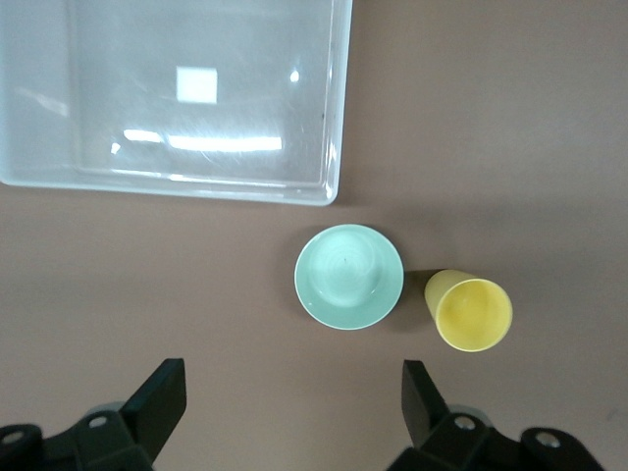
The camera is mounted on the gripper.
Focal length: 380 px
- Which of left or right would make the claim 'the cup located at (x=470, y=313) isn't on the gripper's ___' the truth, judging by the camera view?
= left
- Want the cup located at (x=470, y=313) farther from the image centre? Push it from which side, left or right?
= left
